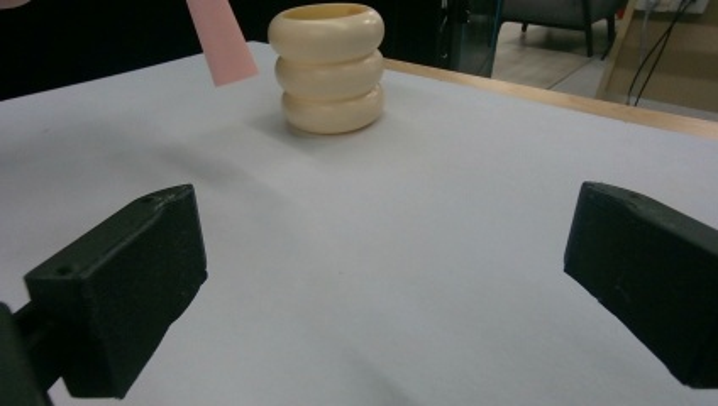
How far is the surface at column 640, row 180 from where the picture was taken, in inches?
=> 10 in
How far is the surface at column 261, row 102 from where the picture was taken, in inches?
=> 17 in
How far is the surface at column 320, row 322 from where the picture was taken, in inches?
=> 7 in
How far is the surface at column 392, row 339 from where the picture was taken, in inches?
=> 7 in
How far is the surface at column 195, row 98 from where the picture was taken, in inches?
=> 17 in
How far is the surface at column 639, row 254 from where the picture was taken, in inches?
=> 3 in
